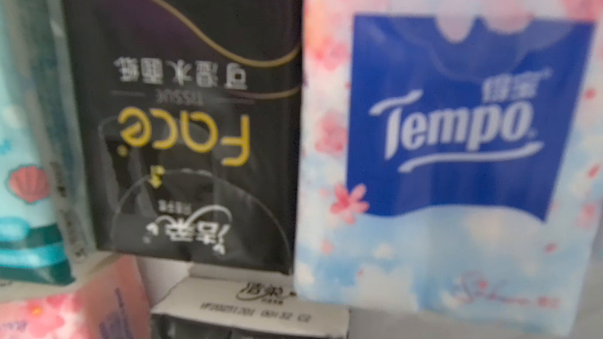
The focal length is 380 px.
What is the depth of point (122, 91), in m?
0.072
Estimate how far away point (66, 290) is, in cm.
8.5
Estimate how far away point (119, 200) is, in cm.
7.9
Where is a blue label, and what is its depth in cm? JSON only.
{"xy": [462, 111], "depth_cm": 5.7}
